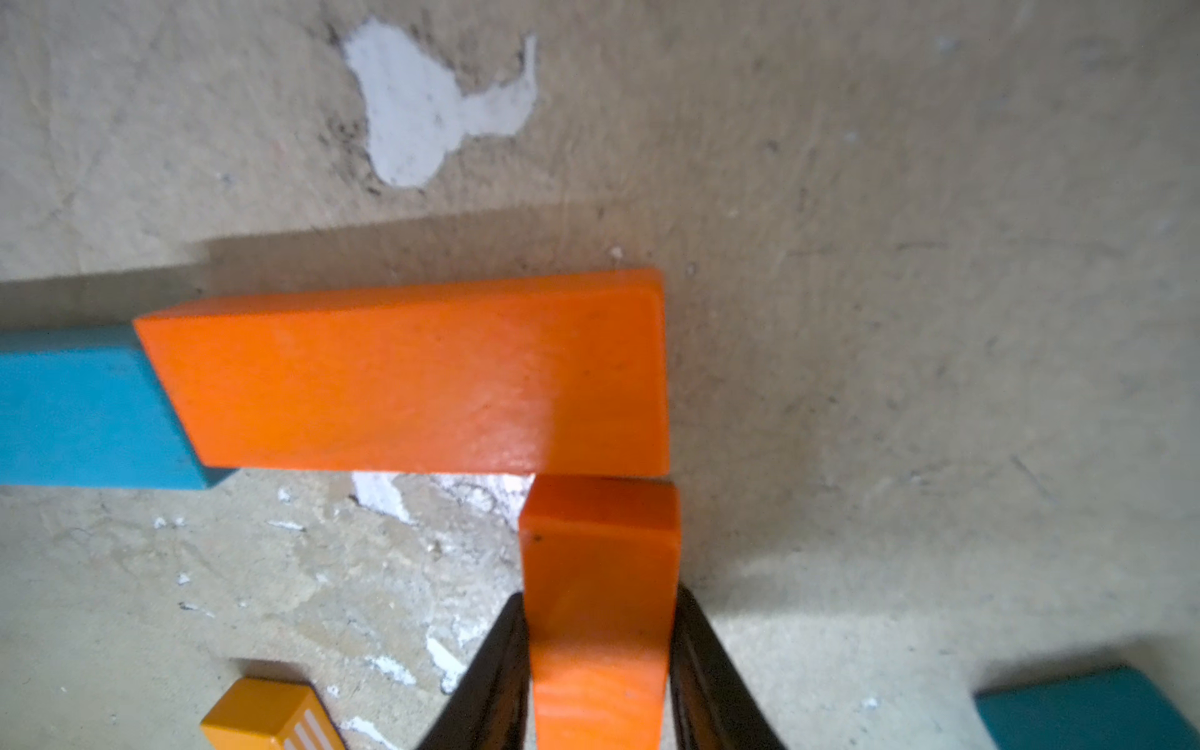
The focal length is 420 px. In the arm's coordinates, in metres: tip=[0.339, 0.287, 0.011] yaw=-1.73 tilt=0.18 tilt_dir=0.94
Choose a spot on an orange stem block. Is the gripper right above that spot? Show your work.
Orange stem block: at (601, 551)
Going straight down, the gripper lands at: (599, 613)
Offset right in the picture: about 0.002 m
Offset up in the picture: about 0.028 m
Picture right, in the arm's axes = (cos(yaw), sin(yaw)) = (cos(-1.73), sin(-1.73)) = (-0.159, -0.987)
Picture up, in the arm's axes = (-sin(yaw), cos(yaw)) = (0.987, -0.159)
Move = offset right * picture right + offset up * picture up = 0.002 * (-0.159, -0.987) + 0.028 * (0.987, -0.159) = (0.027, -0.006) m
Target = tip + move = (0.339, 0.287) + (0.027, -0.006) = (0.366, 0.281) m
Length of the move = sqrt(0.027^2 + (-0.006)^2) = 0.028 m
Lined up (within 0.02 m)? 0.028 >= 0.02, so no
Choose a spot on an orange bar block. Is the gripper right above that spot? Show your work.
Orange bar block: at (417, 370)
Going straight down, the gripper lands at: (599, 613)
Offset right in the picture: about -0.028 m
Offset up in the picture: about 0.058 m
Picture right, in the arm's axes = (cos(yaw), sin(yaw)) = (cos(-1.73), sin(-1.73)) = (-0.159, -0.987)
Picture up, in the arm's axes = (-sin(yaw), cos(yaw)) = (0.987, -0.159)
Move = offset right * picture right + offset up * picture up = -0.028 * (-0.159, -0.987) + 0.058 * (0.987, -0.159) = (0.062, 0.018) m
Target = tip + move = (0.339, 0.287) + (0.062, 0.018) = (0.401, 0.305) m
Length of the move = sqrt(0.062^2 + 0.018^2) = 0.065 m
Lined up (within 0.02 m)? 0.065 >= 0.02, so no
